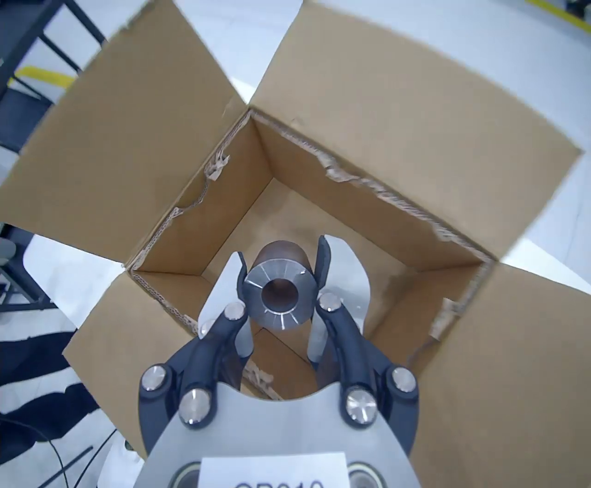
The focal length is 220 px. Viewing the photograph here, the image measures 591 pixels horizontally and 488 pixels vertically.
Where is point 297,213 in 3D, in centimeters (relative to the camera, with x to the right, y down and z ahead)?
(0.8, -4.5, 38.2)

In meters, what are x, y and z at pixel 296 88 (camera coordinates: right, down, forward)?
(0.004, -0.167, 0.239)

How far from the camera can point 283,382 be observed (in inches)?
9.89

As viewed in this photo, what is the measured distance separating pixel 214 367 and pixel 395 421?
0.056m

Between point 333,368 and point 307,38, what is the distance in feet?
0.991

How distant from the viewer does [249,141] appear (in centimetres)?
28.6

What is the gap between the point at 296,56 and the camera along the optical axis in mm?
235

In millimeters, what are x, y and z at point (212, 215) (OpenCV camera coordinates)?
(-113, -35, 318)

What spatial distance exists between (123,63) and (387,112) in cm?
23.4

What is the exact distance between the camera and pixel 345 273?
100mm

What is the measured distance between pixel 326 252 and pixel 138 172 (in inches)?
8.10

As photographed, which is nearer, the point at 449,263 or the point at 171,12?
the point at 171,12

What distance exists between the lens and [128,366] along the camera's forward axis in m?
0.211

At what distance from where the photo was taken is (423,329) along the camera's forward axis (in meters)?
0.225

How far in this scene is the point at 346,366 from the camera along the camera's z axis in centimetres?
7.0

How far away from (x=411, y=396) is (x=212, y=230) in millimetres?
319

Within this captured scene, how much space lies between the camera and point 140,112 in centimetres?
18.8

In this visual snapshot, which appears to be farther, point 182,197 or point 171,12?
point 182,197

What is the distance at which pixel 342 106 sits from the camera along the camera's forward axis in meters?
0.230

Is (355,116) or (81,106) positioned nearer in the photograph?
(81,106)

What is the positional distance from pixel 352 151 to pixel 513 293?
19.4cm
